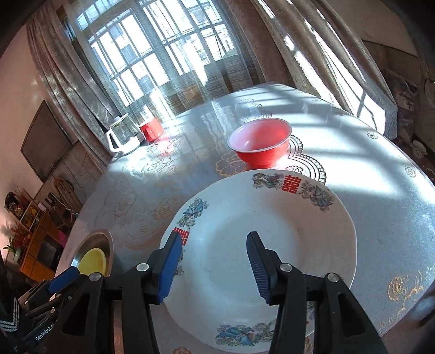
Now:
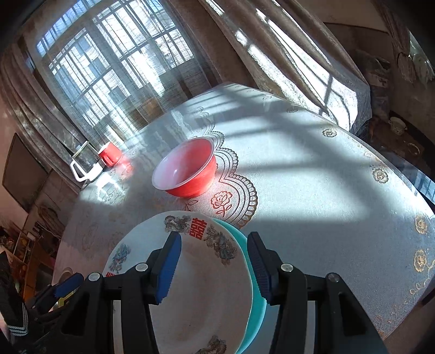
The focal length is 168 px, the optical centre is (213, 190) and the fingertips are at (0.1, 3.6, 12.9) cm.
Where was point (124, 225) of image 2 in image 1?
[176, 191]
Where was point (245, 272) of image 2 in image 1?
[346, 215]
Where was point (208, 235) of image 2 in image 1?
[303, 188]
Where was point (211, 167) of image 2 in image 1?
[287, 143]
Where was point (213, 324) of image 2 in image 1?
[315, 268]
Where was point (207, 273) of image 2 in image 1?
[301, 223]
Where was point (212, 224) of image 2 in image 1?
[307, 179]
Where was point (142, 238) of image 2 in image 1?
[224, 193]
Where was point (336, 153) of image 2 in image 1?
[378, 151]
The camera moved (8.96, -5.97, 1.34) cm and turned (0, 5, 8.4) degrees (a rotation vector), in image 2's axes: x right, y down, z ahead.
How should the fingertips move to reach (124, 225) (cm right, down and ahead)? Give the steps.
In image 1: (176, 191)
Lens distortion: too large to triangulate
Depth ≈ 31.4 cm
Right of the camera ≈ -19.0 cm
Down from the camera ≈ 7.5 cm
From the fingertips = (right, down, depth) - fingertips = (-19.0, 7.5, 31.4) - (0.1, 3.6, 12.9) = (-19.1, 3.9, 18.5) cm
Would the fingertips close on that exact spot? no
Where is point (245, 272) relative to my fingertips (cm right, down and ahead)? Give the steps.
In image 1: (346, 215)
Lens distortion: too large to triangulate
Depth ≈ 11.8 cm
Right of the camera ≈ 2.5 cm
Down from the camera ≈ 6.4 cm
From the fingertips = (right, down, depth) - fingertips = (2.5, 6.4, 11.8) - (0.1, 3.6, 12.9) = (2.4, 2.8, -1.1) cm
Would the fingertips close on that exact spot? no
